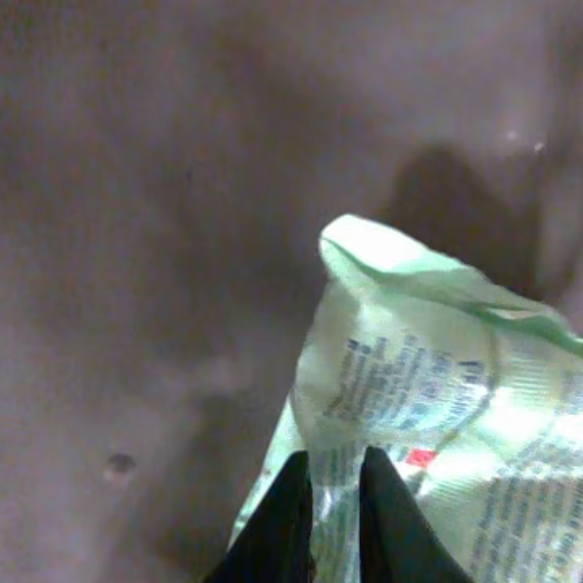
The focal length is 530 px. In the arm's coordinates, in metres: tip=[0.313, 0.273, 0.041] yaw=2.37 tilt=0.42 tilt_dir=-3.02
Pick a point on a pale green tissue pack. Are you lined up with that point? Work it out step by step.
Pale green tissue pack: pixel (449, 373)
Spot straight below the gripper: (310, 428)
Offset right in the picture ≈ 0.018 m
Offset up in the picture ≈ 0.020 m
Picture right, in the arm's axes = (cos(yaw), sin(yaw)) = (cos(2.37), sin(2.37)) = (-0.717, 0.697)
Picture up, in the arm's axes = (-sin(yaw), cos(yaw)) = (-0.697, -0.717)
Move = offset right * picture right + offset up * picture up = 0.018 * (-0.717, 0.697) + 0.020 * (-0.697, -0.717) = (-0.027, -0.002) m
New position = tip + move = (0.313, 0.273) + (-0.027, -0.002) = (0.286, 0.271) m
Length of the move = sqrt((-0.027)^2 + (-0.002)^2) = 0.027 m
Lined up (within 0.02 m)? 0.027 >= 0.02, so no
